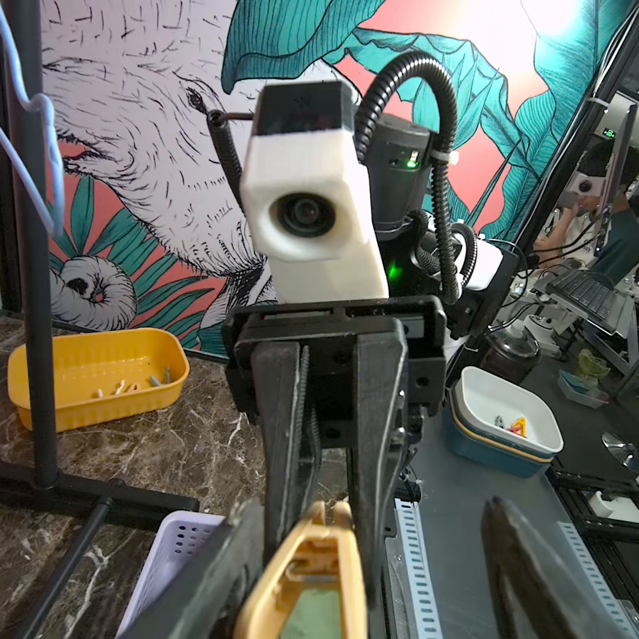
From fingertips to the tan-orange plastic clothespin at (292, 575), what's the distance, in centimeters?
Answer:
2.4 centimeters
